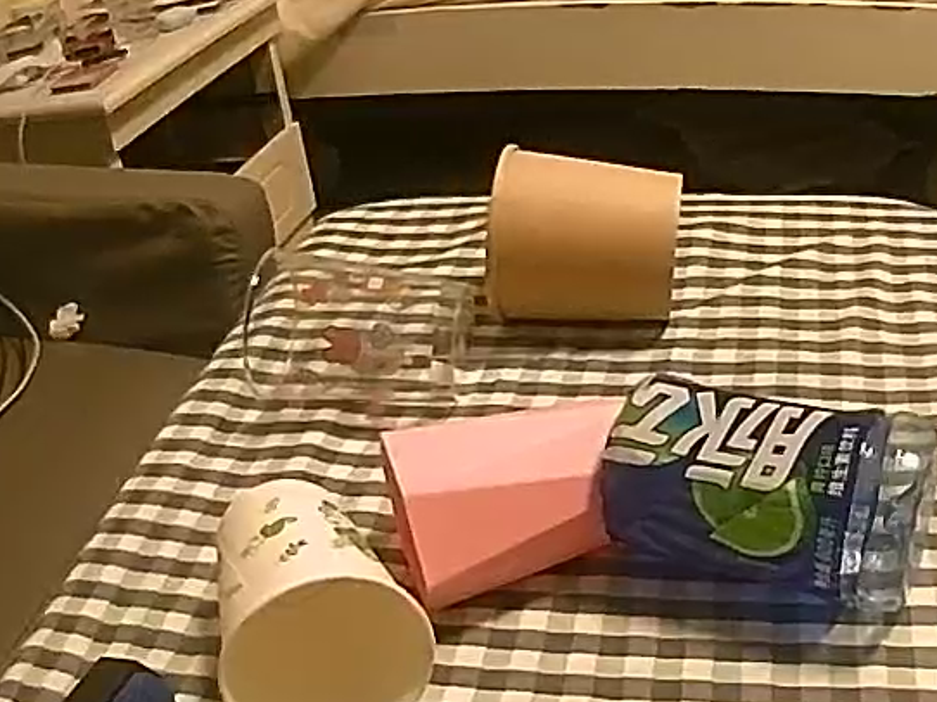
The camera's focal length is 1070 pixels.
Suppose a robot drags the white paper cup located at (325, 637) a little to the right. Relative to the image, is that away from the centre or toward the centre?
toward the centre

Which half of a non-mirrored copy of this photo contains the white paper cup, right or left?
left

